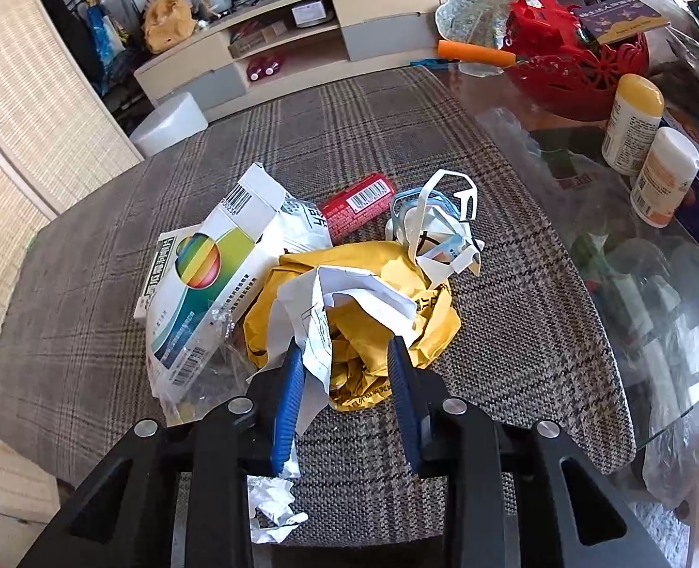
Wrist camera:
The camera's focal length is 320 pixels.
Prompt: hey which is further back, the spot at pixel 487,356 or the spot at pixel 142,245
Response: spot at pixel 142,245

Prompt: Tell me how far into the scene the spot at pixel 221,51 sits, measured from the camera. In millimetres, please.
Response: 1069

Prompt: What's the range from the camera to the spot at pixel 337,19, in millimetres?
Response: 1033

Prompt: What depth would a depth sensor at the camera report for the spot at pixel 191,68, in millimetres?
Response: 1099

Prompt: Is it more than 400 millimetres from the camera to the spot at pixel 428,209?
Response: no

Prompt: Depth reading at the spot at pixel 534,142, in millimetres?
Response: 404

